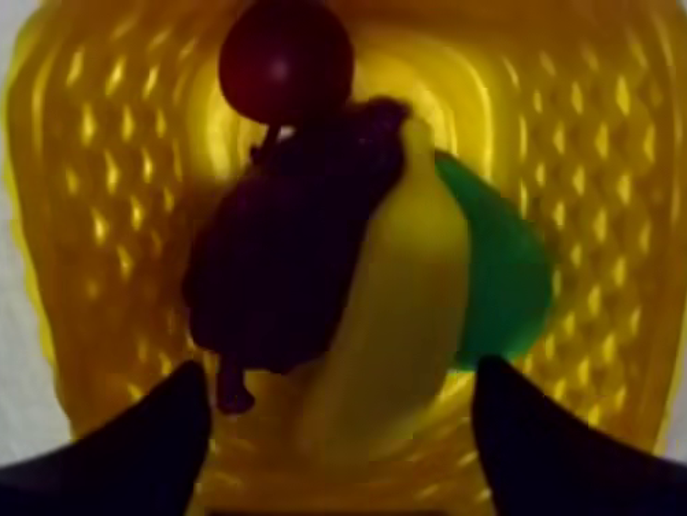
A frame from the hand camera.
camera to the point at (70, 312) distance pls
Give it in centimetres. Just the number. Answer: 12.9
Which is closer to the camera if you compare the grapes @ (284, 262) and the point at (69, 282)? Answer: point at (69, 282)
Kindly provide the distance between the point at (572, 76) and the pear @ (505, 275). Give it in centimetres. Just the number. Answer: 7.5
the depth at the pear @ (505, 275), in centimetres? Just the number. Answer: 18.4
Could you estimate how far the small red fruit @ (288, 62) is from the camera, in centimetres? Just the number. Answer: 16.1
Could you estimate how far the point at (199, 83) is from the camera, in centimetres? Just the number. Answer: 19.1
Q: distance between the small red fruit @ (288, 62) and the grapes @ (284, 262), in centimetres? Just the number. Answer: 6.4
